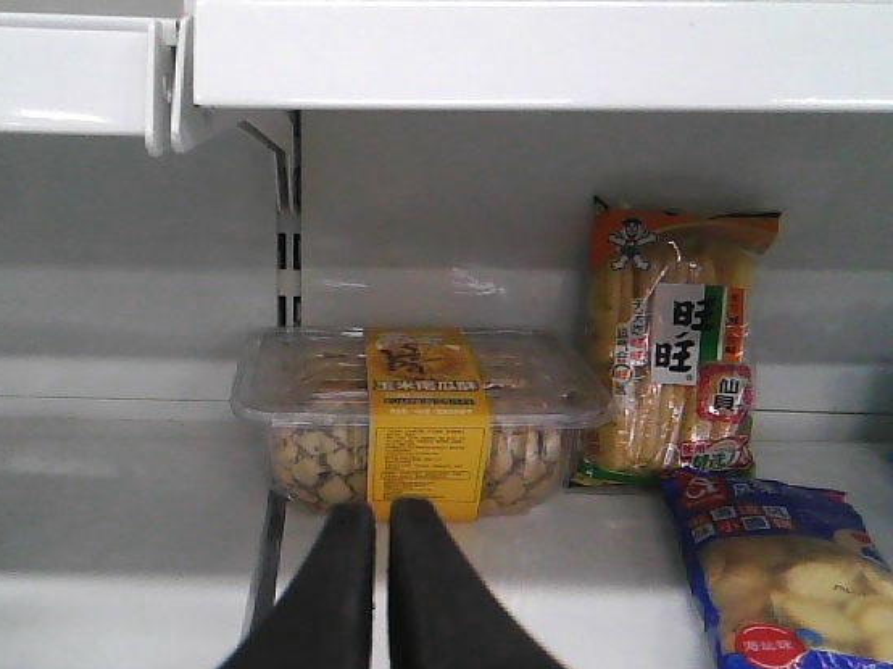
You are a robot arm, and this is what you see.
<question>Shift the hand to face the blue bag at <789, 603>: how much over and up or down? A rough figure will do.</question>
<answer>Right: 0.21 metres and down: 0.18 metres.</answer>
<question>I'd like the distance from the camera to the blue bag at <789, 603>. A rough figure will do.</question>
<answer>0.40 metres.</answer>
